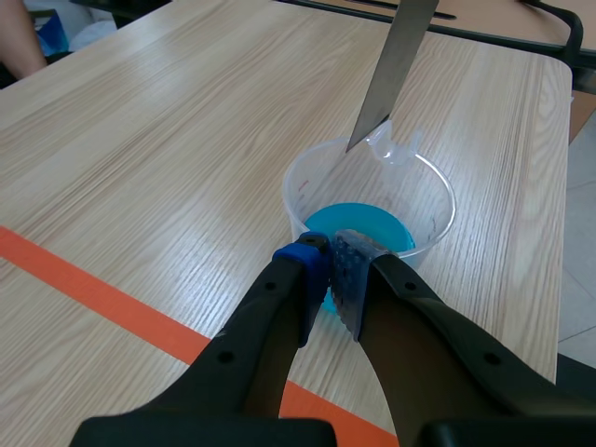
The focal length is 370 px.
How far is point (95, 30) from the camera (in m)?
1.866
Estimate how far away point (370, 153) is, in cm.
23.7
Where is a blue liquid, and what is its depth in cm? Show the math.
Position in the image: (371, 221)
Edges: (314, 213), (409, 234)
Size in the image = √((409 − 314)² + (234 − 213)²) = 97 px
Real size ≈ 6.7 cm
Depth = focal length × real size / size in the image = 370 × 6.7 / 97 = 25.6 cm
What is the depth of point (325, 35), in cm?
52.5
